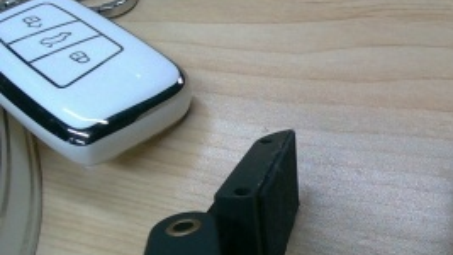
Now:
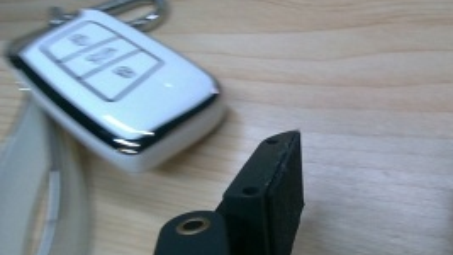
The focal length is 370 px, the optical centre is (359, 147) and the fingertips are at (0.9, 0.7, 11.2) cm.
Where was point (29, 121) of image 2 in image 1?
out of view
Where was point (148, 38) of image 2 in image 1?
[111, 23]
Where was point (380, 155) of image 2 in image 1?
[354, 152]
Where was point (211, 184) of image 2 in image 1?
[172, 179]
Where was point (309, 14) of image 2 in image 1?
[287, 5]
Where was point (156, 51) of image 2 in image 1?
[118, 37]
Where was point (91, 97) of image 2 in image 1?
[40, 83]
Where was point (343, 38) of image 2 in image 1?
[321, 31]
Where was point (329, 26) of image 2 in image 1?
[307, 18]
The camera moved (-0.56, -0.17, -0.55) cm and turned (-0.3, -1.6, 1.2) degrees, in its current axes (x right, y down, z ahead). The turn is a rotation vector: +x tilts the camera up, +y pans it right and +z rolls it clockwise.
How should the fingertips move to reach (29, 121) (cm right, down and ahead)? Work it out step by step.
In image 1: out of view, so can't triangulate
Depth by eye: about 12.4 cm
Right of the camera = (x - centre x) * depth / focal length = (29 - 359) * 12.4 / 370 = -11.1 cm
Down from the camera = (y - centre y) * depth / focal length = (121 - 147) * 12.4 / 370 = -0.9 cm
Offset = (right, down, depth) - fingertips = (-11.1, -0.9, 12.4) - (0.9, 0.7, 11.2) = (-12.0, -1.6, 1.2) cm
If I closed now, would that point be between the fingertips? no
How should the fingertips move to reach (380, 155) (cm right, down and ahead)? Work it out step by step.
In image 1: (354, 152)
Lens distortion: small
Corrected for the turn = (354, 152) rotated by (0.3, 1.6, -1.2) degrees = (364, 150)
Parallax in x = 364 - 380 = -16 px
Pixels from centre = 364 - 359 = 5 px
Depth = (focal length * move right - pixels from centre * move ahead) / parallax = (370 * (-0.56) - 5 * (-0.55)) / (-16) = (-207.2 - (-2.75)) / (-16) = -204.45 / (-16) = 12.8 cm
Right of the camera = (x - centre x) * depth / focal length = (380 - 359) * 12.8 / 370 = 0.7 cm
Down from the camera = (y - centre y) * depth / focal length = (155 - 147) * 12.8 / 370 = 0.3 cm
Offset = (right, down, depth) - fingertips = (0.7, 0.3, 12.8) - (0.9, 0.7, 11.2) = (-0.2, -0.4, 1.6) cm
If I closed now, would that point be between the fingertips? no
